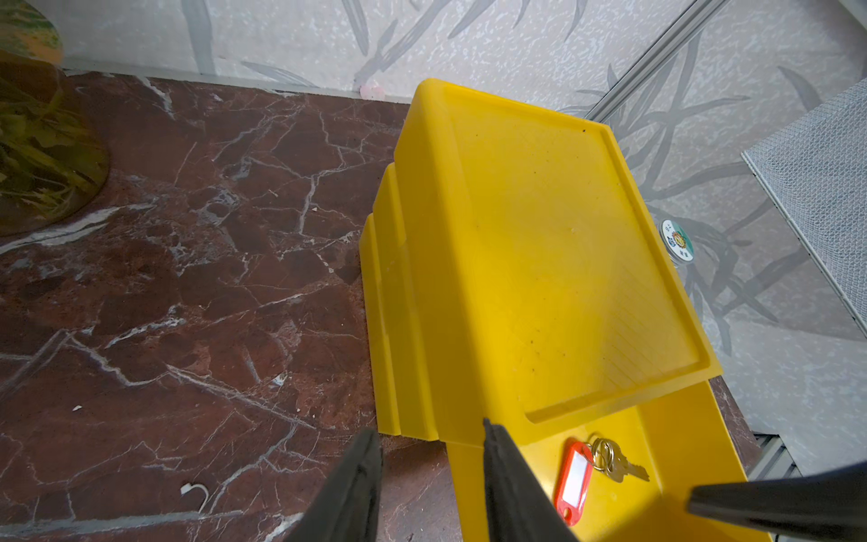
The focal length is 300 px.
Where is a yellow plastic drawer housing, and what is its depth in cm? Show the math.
Pixel: (534, 326)
Edge pixels: (434, 79), (561, 431)
Size in pixels = √((561 - 434)² + (431 - 79)²) = 374 px
Physical size ≈ 19.8 cm
Depth = focal length · physical size / size in pixels = 300 · 19.8 / 374 = 15.9 cm
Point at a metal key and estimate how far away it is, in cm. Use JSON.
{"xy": [609, 460], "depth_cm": 22.6}
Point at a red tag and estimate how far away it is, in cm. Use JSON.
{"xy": [576, 471], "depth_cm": 20.9}
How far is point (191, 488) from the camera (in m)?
0.24
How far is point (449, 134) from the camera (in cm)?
18.2
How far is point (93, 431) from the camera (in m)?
0.24
